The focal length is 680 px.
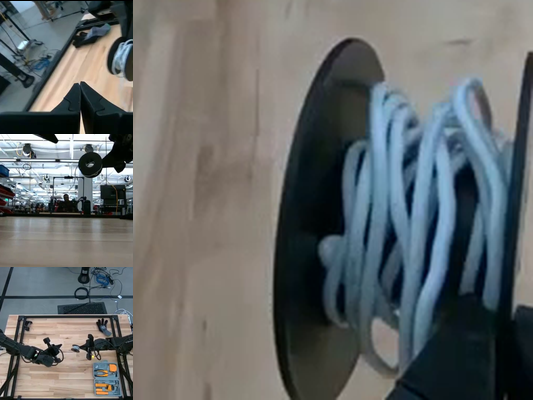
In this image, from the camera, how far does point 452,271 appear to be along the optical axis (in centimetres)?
11.6

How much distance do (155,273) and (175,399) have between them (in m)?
0.07

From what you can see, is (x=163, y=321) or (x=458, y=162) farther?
(x=163, y=321)

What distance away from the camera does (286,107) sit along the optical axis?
0.43 metres

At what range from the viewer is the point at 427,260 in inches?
4.59

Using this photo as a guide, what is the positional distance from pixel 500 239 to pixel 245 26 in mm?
425

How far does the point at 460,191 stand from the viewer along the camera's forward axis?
4.66 inches

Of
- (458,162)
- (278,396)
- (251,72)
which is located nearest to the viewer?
(458,162)

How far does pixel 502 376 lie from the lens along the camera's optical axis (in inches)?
3.52

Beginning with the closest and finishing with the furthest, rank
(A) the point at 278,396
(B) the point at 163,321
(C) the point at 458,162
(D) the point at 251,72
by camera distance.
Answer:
(C) the point at 458,162 → (A) the point at 278,396 → (B) the point at 163,321 → (D) the point at 251,72

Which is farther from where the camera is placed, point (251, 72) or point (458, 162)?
point (251, 72)

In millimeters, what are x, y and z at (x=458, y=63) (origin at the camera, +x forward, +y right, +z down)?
(435, 82, -88)

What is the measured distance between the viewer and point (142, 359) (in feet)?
1.07

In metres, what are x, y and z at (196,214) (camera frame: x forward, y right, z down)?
(0.384, -0.072, 0.008)

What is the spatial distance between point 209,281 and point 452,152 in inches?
9.76

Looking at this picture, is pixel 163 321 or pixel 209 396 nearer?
pixel 209 396

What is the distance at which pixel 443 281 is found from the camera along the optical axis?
0.376 ft

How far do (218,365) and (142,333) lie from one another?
0.04 metres

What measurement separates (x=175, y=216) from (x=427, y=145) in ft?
0.93

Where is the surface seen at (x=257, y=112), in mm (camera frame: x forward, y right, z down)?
(435, -45, -54)

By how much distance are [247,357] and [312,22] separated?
267 millimetres

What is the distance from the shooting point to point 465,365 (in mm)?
79

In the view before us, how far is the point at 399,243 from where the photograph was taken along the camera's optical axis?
118mm
